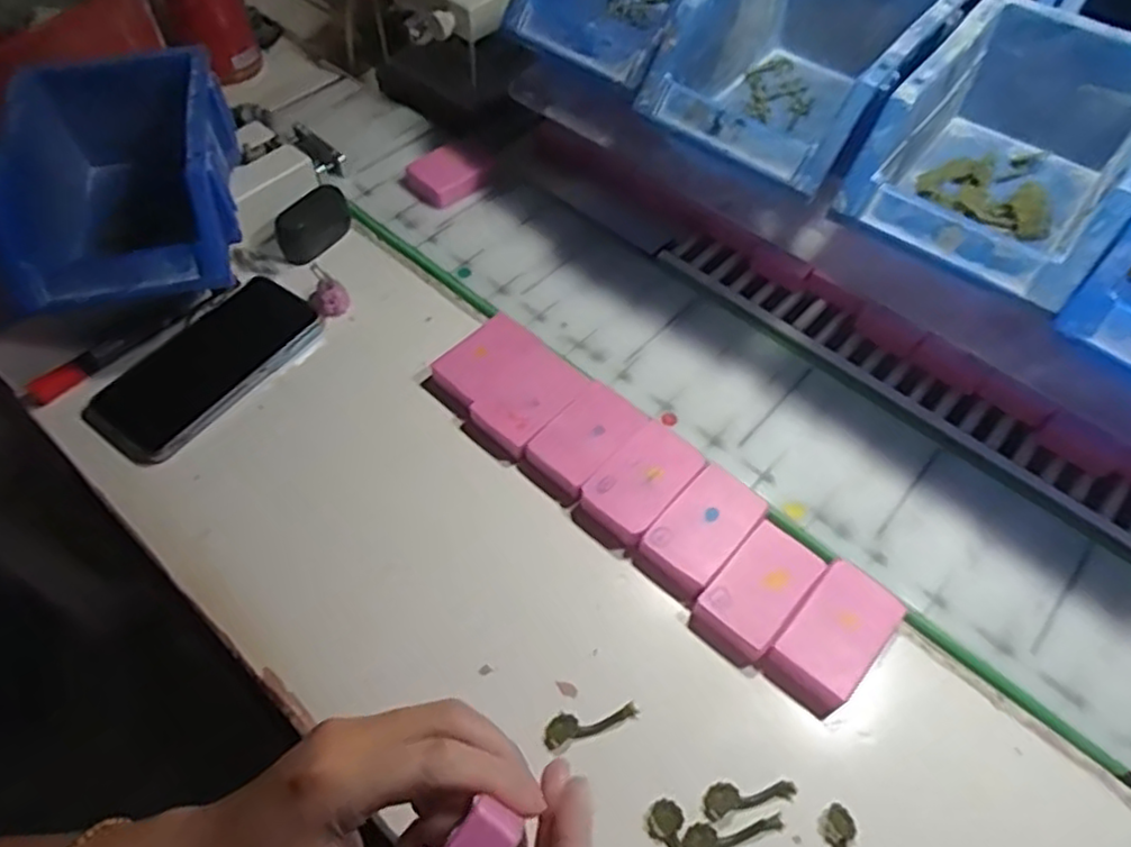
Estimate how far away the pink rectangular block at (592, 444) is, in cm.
45.7
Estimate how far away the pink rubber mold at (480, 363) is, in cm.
49.4
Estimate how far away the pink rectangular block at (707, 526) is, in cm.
42.4
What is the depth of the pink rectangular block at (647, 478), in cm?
44.1
